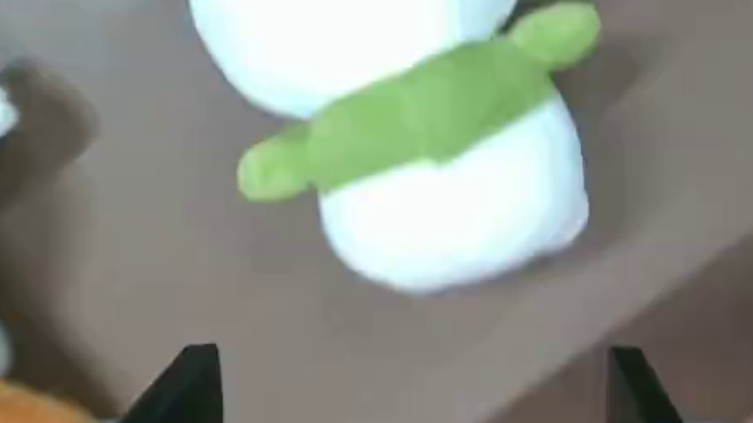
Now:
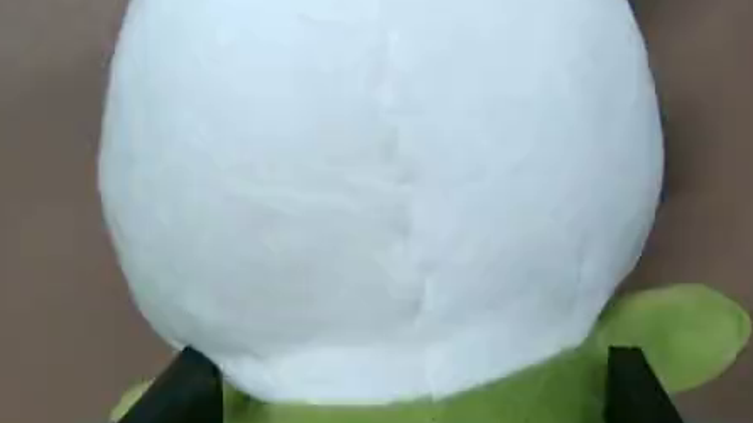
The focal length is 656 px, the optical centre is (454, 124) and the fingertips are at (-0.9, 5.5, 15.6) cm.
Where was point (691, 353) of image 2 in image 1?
[558, 35]
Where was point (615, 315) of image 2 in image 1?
[512, 29]
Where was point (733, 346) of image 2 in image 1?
[592, 31]
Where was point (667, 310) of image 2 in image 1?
[542, 18]
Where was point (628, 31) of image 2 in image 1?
out of view
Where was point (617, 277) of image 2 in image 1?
[503, 3]
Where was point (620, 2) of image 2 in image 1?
out of view
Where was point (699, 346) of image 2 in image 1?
[563, 30]
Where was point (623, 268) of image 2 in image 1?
out of view
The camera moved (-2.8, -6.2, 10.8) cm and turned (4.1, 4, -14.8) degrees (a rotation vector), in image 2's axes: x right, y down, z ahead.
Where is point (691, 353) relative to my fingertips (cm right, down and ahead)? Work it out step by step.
Match in image 1: (558, 35)
Lens distortion: small
With the camera's turn undone = (558, 35) rotated by (-4.1, -4, 14.8) degrees = (524, 106)
Disparity in y = 106 - 353 = -247 px
Pixels from centre = 106 - 124 = -18 px
Depth = (focal length · move down - pixels from centre · move ahead) / disparity = (656 · (-6.2) - (-18) · 10.8) / (-247) = (-4067.2 - (-194.4)) / (-247) = -3872.8 / (-247) = 15.7 cm
Right of the camera = (x - centre x) · depth / focal length = (691 - 454) · 15.7 / 656 = 5.7 cm
Down from the camera = (y - centre y) · depth / focal length = (353 - 124) · 15.7 / 656 = 5.5 cm
From the fingertips = (right, down, depth) - fingertips = (5.7, 5.5, 15.7) - (-0.9, 5.5, 15.6) = (6.6, 0.0, 0.1) cm
Between the fingers? no
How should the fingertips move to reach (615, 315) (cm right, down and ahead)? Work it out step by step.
Match in image 1: (512, 29)
Lens distortion: small
With the camera's turn undone = (512, 29) rotated by (-4.1, -4, 14.8) degrees = (482, 88)
Disparity in y = 88 - 315 = -227 px
Pixels from centre = 88 - 124 = -36 px
Depth = (focal length · move down - pixels from centre · move ahead) / disparity = (656 · (-6.2) - (-36) · 10.8) / (-227) = (-4067.2 - (-388.8)) / (-227) = -3678.4 / (-227) = 16.2 cm
Right of the camera = (x - centre x) · depth / focal length = (615 - 454) · 16.2 / 656 = 4.0 cm
Down from the camera = (y - centre y) · depth / focal length = (315 - 124) · 16.2 / 656 = 4.7 cm
From the fingertips = (right, down, depth) - fingertips = (4.0, 4.7, 16.2) - (-0.9, 5.5, 15.6) = (4.9, -0.8, 0.6) cm
Between the fingers? maybe
